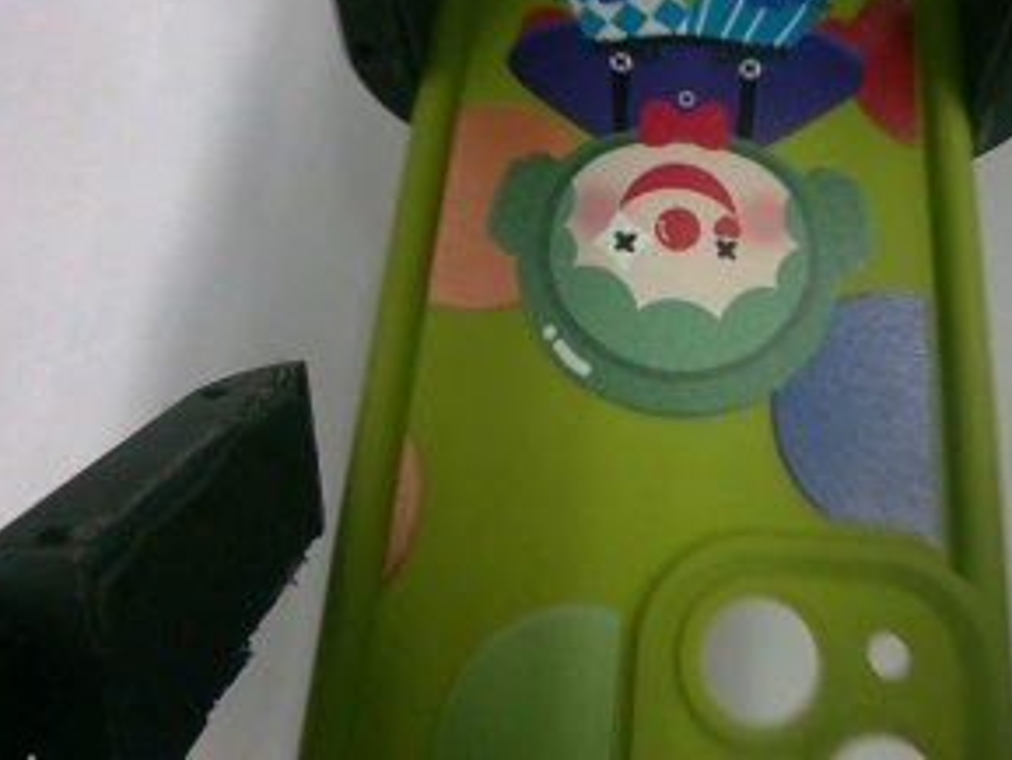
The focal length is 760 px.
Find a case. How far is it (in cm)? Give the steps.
Position in the image: (667, 446)
Endpoints: (376, 339), (985, 339)
Size in pixels = 985 - 376 = 609 px
True size: about 7.3 cm
Distance = focal length * true size / size in pixels = 760 * 7.3 / 609 = 9.1 cm
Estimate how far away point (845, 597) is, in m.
0.082
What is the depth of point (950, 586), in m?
0.081
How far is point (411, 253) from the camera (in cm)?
9.4
